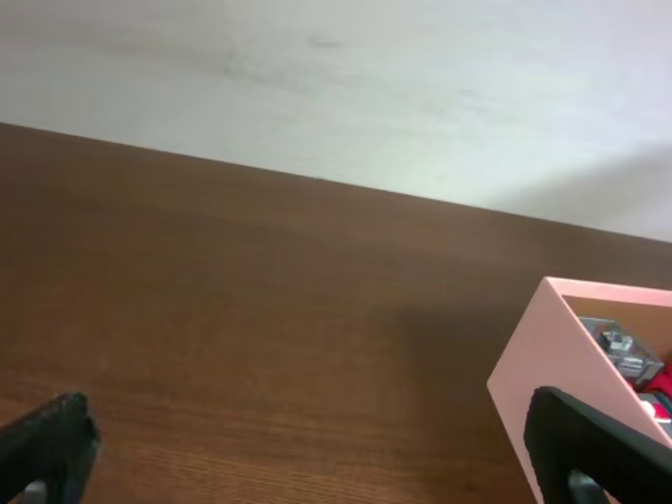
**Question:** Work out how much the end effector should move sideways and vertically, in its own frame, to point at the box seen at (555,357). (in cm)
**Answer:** The in-plane displacement from the gripper axis to the box seen at (555,357) amounts to 14.4cm to the right and 10.4cm down.

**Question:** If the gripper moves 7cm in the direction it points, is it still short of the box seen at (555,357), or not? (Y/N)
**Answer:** Y.

